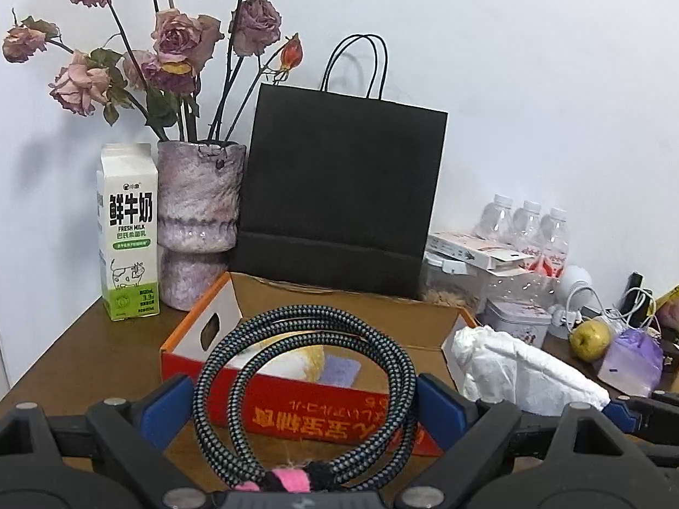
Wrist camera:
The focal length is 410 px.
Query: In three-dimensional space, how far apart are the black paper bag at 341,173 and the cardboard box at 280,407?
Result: around 31.2 cm
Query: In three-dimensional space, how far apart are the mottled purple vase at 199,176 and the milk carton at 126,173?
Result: around 9.4 cm
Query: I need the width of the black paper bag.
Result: around 25.1 cm
